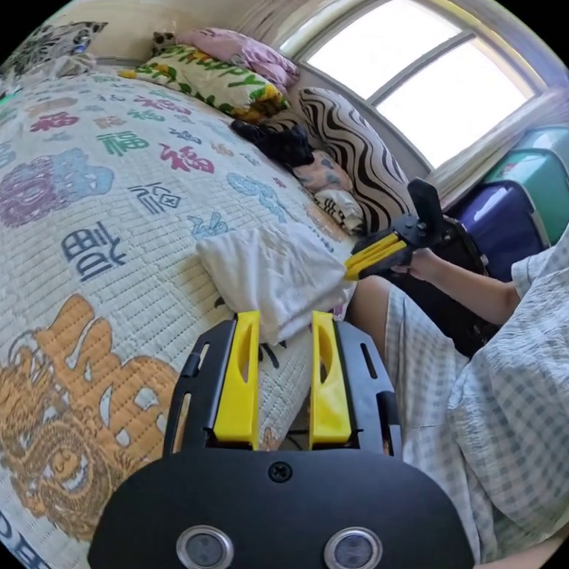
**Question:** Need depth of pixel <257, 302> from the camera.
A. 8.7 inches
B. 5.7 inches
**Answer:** A

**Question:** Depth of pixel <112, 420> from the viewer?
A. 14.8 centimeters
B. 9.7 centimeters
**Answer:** B

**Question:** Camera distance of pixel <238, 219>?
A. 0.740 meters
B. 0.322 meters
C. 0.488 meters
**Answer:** B

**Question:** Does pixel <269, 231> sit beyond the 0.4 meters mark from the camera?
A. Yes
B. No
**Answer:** B

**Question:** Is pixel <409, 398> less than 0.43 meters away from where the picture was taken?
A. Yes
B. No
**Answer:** A

